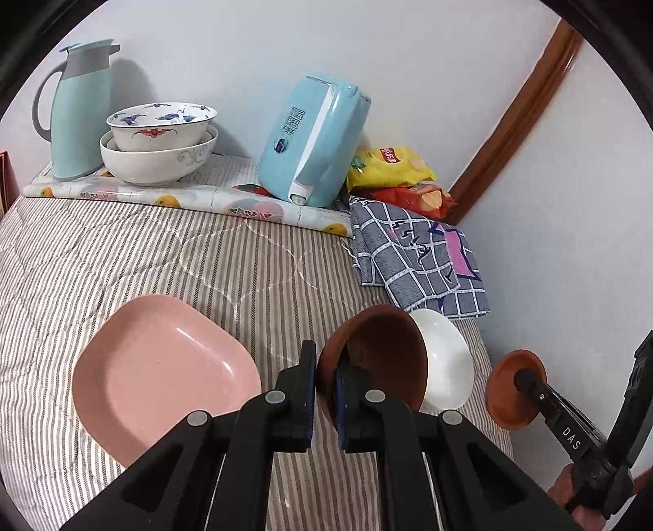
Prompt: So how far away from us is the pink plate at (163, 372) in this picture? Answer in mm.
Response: Roughly 171 millimeters

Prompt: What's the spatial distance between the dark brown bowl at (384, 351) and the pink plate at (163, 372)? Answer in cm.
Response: Roughly 17.5 centimeters

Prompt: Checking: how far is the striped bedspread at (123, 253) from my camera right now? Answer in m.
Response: Roughly 0.224 meters

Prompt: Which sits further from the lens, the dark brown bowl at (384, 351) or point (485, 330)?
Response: Point (485, 330)

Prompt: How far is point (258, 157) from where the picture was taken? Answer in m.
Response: Roughly 0.442 meters

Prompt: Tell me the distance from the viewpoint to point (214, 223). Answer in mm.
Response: Roughly 303 millimeters

